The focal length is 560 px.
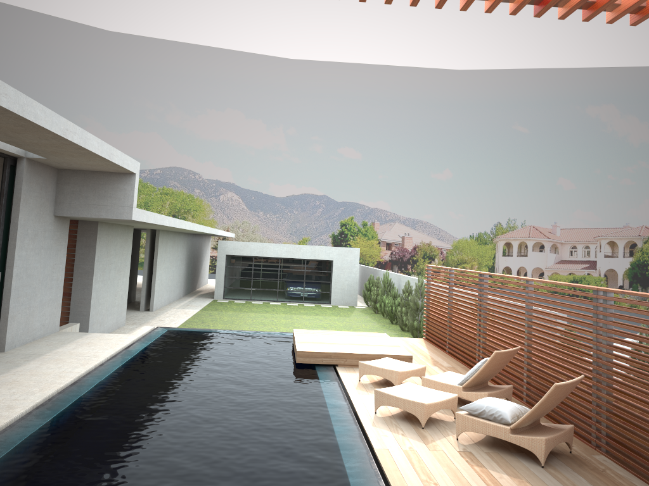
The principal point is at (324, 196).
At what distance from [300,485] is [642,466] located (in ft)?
10.7

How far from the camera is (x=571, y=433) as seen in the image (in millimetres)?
5871

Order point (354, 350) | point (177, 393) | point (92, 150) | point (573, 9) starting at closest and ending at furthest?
point (573, 9)
point (177, 393)
point (92, 150)
point (354, 350)

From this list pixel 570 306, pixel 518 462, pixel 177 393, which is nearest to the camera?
pixel 518 462

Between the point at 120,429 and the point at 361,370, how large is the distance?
3.83m

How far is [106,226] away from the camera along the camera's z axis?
14227 millimetres

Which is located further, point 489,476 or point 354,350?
point 354,350

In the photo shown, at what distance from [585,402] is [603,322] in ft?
3.25

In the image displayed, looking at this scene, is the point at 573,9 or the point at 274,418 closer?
the point at 573,9

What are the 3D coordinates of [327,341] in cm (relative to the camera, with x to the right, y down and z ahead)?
(7, 277, 1065)

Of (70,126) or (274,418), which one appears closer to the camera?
(274,418)

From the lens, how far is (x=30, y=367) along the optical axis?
327 inches

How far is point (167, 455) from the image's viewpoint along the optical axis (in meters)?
5.23

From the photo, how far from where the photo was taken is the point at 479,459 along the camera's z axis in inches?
220

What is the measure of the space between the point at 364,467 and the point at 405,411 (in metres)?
2.02

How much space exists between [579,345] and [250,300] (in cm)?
2141

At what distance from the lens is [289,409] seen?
693cm

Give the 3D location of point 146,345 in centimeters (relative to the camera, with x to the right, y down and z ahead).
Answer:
(-337, 282, 1059)

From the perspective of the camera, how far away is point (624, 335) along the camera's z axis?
5.64 metres

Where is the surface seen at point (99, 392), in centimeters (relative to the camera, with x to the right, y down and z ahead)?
(-290, 254, 721)

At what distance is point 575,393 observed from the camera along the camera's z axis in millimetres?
6617

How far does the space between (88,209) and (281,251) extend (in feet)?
53.2

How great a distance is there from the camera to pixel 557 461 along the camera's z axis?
18.5 feet
